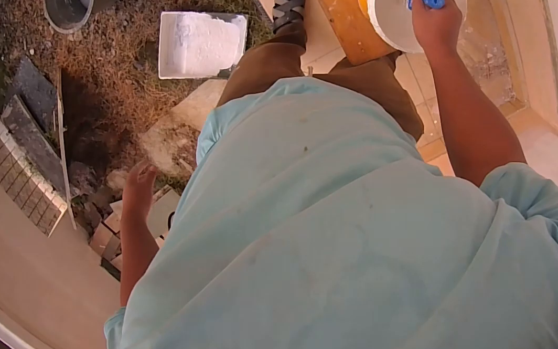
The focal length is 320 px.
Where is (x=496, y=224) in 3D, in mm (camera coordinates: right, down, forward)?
(133, 34, 167)

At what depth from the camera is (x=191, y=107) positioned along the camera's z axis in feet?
4.632

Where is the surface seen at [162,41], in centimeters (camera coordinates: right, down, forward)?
(-49.4, -50.7, 117.0)

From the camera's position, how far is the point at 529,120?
105.6cm

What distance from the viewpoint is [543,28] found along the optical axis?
2.234 feet

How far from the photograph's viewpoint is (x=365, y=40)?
68.4cm

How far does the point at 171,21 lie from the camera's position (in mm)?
1170

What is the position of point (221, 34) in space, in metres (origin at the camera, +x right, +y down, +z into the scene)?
(-0.252, -0.542, 1.197)

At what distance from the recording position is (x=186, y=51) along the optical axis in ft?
4.059

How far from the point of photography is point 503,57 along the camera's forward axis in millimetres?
1048

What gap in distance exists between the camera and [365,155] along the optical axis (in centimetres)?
25.3

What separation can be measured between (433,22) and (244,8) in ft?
2.979

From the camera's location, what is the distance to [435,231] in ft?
0.565

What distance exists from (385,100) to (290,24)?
0.652 meters

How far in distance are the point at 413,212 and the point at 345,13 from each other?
0.601m
